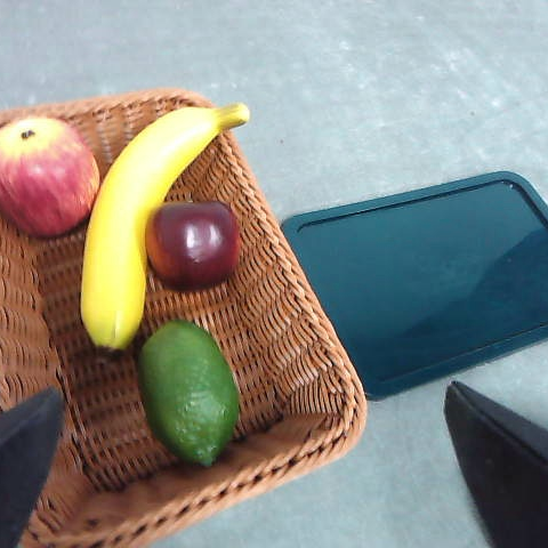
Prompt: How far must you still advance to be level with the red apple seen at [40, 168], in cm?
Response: ~21.8 centimetres

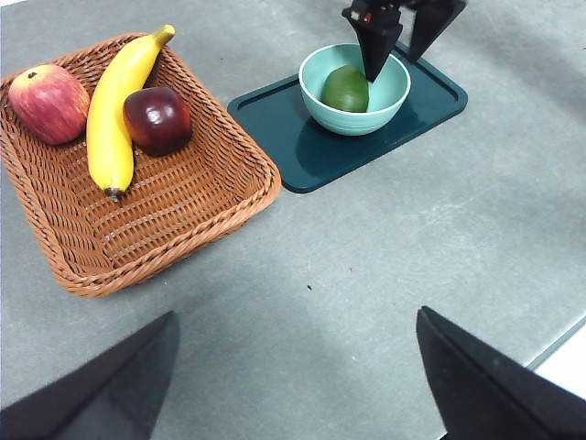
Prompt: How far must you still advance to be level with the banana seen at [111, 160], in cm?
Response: ~28.2 centimetres

